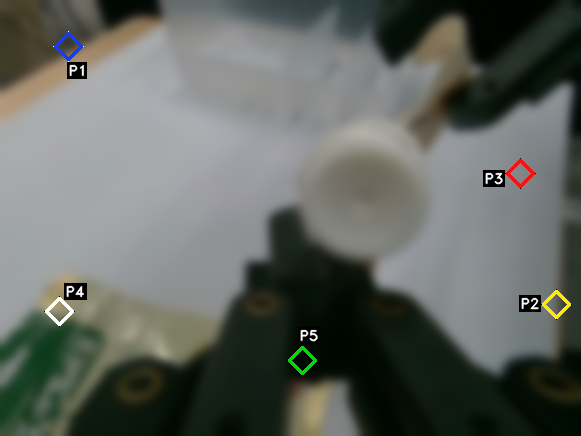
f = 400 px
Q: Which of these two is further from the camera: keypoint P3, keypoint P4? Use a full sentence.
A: Of keypoint P3 and keypoint P4, the more remote from the camera is keypoint P3.
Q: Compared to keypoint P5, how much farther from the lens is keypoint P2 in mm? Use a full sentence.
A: The depth gap between keypoint P5 and the farther keypoint P2 is 177 mm.
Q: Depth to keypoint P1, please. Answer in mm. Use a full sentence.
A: The depth of keypoint P1 is 1506 mm.
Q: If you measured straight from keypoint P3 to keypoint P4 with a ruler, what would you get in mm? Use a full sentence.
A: The actual distance between keypoint P3 and keypoint P4 is close to 363 mm.
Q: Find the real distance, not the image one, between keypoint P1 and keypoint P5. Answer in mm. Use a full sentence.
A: distance from keypoint P1 to keypoint P5 is roughly 1828 mm
